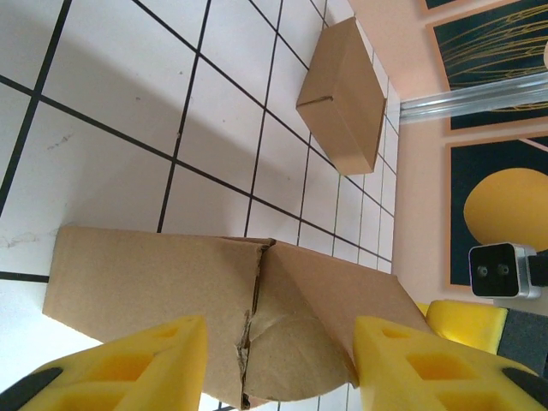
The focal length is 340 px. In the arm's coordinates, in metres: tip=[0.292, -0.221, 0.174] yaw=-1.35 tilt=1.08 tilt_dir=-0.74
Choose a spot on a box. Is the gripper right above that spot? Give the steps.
Box: pixel (154, 283)
Where the gripper would land: (27, 280)
Error right in the picture ≈ 0.011 m
Error up in the picture ≈ 0.006 m
Picture right, in the arm's axes = (cos(yaw), sin(yaw)) = (cos(-1.35), sin(-1.35)) = (0.219, -0.976)
Picture up, in the arm's axes = (-sin(yaw), cos(yaw)) = (0.976, 0.219)
Move = error right · picture right + error up · picture up = 0.011 · (0.219, -0.976) + 0.006 · (0.976, 0.219) = (0.008, -0.009) m
New position = tip + move = (0.292, -0.221) + (0.008, -0.009) = (0.300, -0.230) m
Distance to move = √(0.008² + (-0.009)²) = 0.012 m
Lined up (within 0.02 m)? 0.012 < 0.02, so yes
